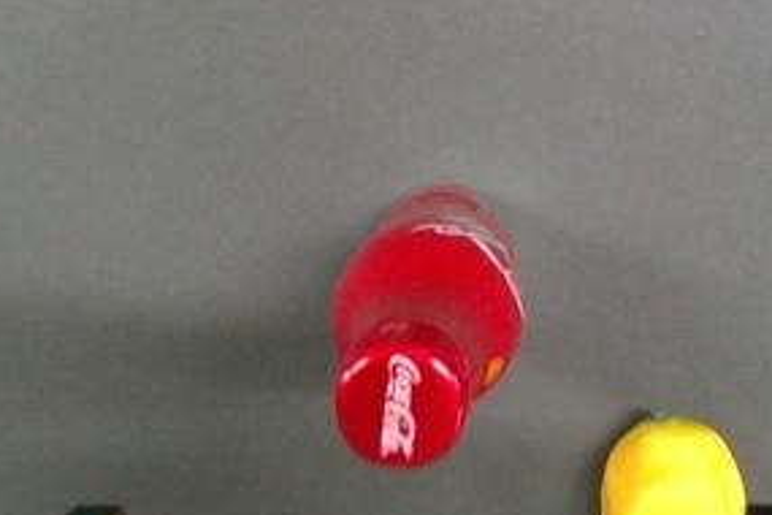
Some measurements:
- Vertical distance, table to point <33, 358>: 0 millimeters
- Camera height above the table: 386 millimeters
